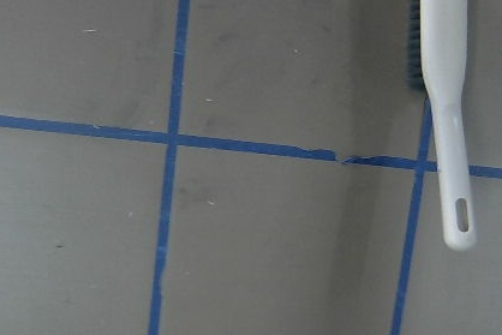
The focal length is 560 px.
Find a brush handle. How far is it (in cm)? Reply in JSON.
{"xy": [458, 215], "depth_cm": 47.4}
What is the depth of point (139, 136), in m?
0.505
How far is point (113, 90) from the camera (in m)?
0.497
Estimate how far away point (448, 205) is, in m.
0.461
